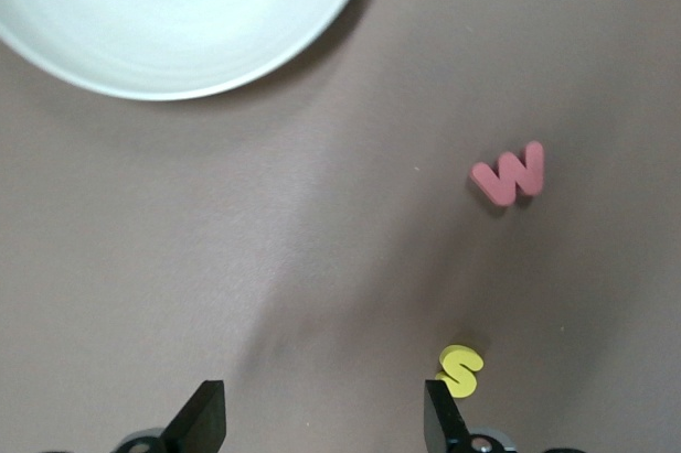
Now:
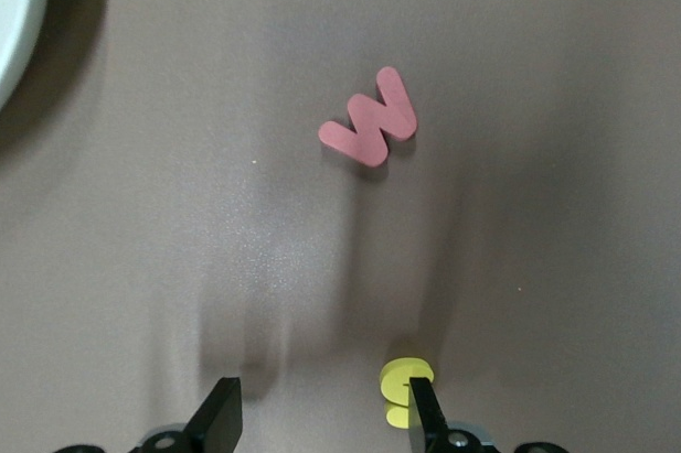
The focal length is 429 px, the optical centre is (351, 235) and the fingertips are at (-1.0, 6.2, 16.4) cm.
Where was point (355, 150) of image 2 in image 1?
[493, 190]
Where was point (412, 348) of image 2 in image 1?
[470, 340]
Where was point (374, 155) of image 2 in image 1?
[504, 198]
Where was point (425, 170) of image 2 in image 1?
[531, 221]
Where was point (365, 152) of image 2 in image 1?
[499, 194]
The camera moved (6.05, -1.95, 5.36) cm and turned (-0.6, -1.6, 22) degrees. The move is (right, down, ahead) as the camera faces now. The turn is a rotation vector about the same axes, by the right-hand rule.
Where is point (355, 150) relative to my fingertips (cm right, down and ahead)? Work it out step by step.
In image 1: (493, 190)
Lens distortion: small
Corrected for the turn = (493, 190) rotated by (0.6, 1.6, -22) degrees = (478, 132)
Shift in x = 478 − 355 = 123 px
Pixels from centre = 478 − 351 = 127 px
Depth = (focal length × move right − pixels from centre × move ahead) ÷ shift = (429 × 6.05 − 127 × 5.36) ÷ 123 = (2595.45 − 680.72) ÷ 123 = 1914.73 ÷ 123 = 15.6 cm
Right of the camera = (x − centre x) × depth ÷ focal length = (355 − 351) × 15.6 ÷ 429 = 0.1 cm
Down from the camera = (y − centre y) × depth ÷ focal length = (150 − 235) × 15.6 ÷ 429 = -3.1 cm
From the fingertips = (right, down, depth) − fingertips = (0.1, -3.1, 15.6) − (-1.0, 6.2, 16.4) = (1.1, -9.3, -0.8) cm
Would closing now pinch that exact spot? no
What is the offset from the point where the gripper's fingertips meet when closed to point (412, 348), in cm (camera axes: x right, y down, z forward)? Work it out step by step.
In image 1: (470, 340)
Lens distortion: small
Corrected for the turn = (470, 340) rotated by (0.6, 1.6, -22) degrees = (513, 281)
Shift in x = 513 − 412 = 101 px
Pixels from centre = 513 − 351 = 162 px
Depth = (focal length × move right − pixels from centre × move ahead) ÷ shift = (429 × 6.05 − 162 × 5.36) ÷ 101 = (2595.45 − 868.32) ÷ 101 = 1727.13 ÷ 101 = 17.1 cm
Right of the camera = (x − centre x) × depth ÷ focal length = (412 − 351) × 17.1 ÷ 429 = 2.4 cm
Down from the camera = (y − centre y) × depth ÷ focal length = (348 − 235) × 17.1 ÷ 429 = 4.5 cm
From the fingertips = (right, down, depth) − fingertips = (2.4, 4.5, 17.1) − (-1.0, 6.2, 16.4) = (3.4, -1.7, 0.7) cm
Would closing now pinch that exact spot? maybe
